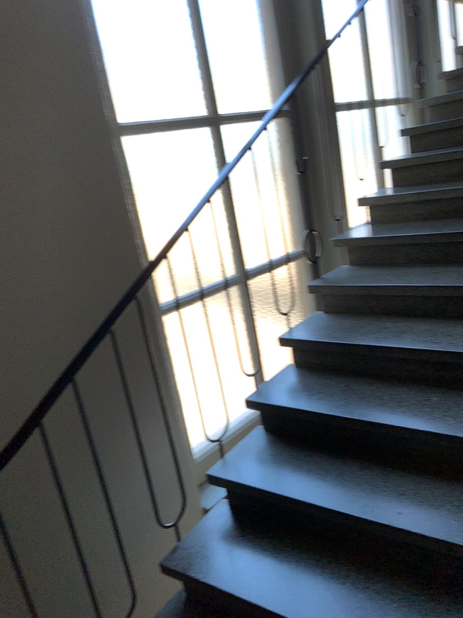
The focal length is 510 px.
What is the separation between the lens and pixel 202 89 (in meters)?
2.62

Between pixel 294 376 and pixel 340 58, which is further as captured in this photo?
pixel 340 58

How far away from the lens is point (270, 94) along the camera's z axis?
3.04 meters

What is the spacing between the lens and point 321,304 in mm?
2570

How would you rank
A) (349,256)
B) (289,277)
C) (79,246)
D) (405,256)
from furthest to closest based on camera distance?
(289,277) → (349,256) → (405,256) → (79,246)

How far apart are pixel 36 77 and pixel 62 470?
1397 mm

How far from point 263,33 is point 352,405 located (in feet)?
7.06

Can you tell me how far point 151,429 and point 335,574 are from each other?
95cm

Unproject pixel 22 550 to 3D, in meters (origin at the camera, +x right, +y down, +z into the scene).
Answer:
(-0.73, 0.87, 1.81)

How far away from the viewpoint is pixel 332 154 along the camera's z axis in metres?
3.06

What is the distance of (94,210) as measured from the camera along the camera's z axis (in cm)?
195

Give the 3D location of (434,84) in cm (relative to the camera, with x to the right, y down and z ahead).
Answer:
(141, -150, 356)

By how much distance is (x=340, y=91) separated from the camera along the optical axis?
3.67m

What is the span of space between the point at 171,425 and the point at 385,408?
928 millimetres

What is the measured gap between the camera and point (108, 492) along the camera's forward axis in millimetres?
2061

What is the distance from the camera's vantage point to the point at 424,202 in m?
2.81

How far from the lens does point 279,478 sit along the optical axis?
1.86m

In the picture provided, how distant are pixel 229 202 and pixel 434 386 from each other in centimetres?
110

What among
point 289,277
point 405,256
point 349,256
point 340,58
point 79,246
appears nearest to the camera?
point 79,246

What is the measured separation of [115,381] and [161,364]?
0.73ft

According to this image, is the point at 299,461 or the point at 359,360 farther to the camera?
the point at 359,360

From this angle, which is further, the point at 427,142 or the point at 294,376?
the point at 427,142

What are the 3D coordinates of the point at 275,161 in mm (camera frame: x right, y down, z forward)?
(277, -872, 3201)
